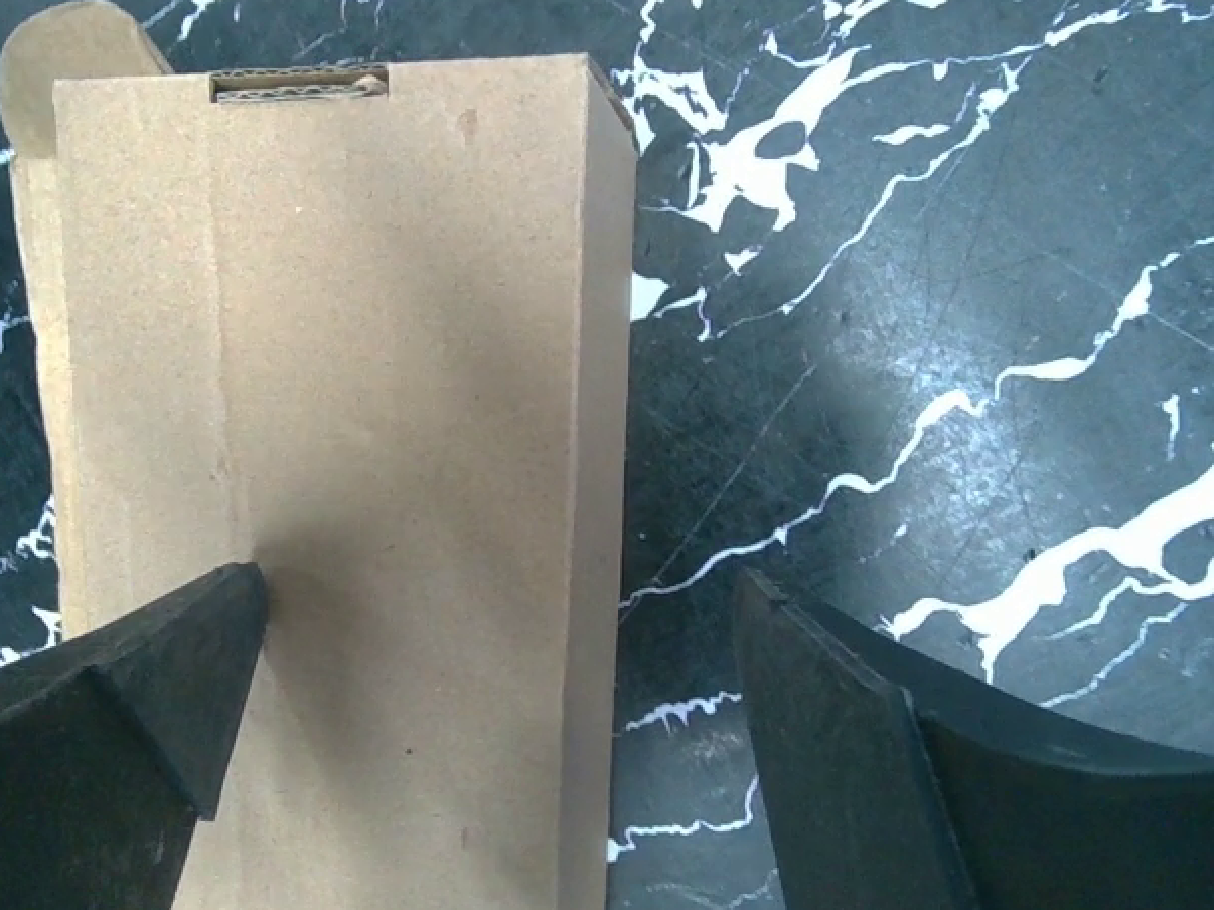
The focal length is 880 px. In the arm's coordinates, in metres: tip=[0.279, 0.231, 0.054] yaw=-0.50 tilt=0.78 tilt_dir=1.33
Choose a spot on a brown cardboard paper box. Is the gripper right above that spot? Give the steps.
Brown cardboard paper box: pixel (327, 242)
Where the gripper would land: (493, 585)
Gap right in the image ≈ -0.023 m
Gap up in the image ≈ 0.056 m
Image right, in the arm's axes = (cos(yaw), sin(yaw)) = (cos(-0.50), sin(-0.50)) = (0.878, -0.479)
Image up, in the arm's axes = (-sin(yaw), cos(yaw)) = (0.479, 0.878)
Move = gap right × image right + gap up × image up = -0.023 × (0.878, -0.479) + 0.056 × (0.479, 0.878) = (0.007, 0.060) m
Target = tip + move = (0.279, 0.231) + (0.007, 0.060) = (0.286, 0.291) m
Distance to move = √(0.007² + 0.060²) = 0.060 m
Lined up (within 0.02 m)? 0.060 ≥ 0.02, so no
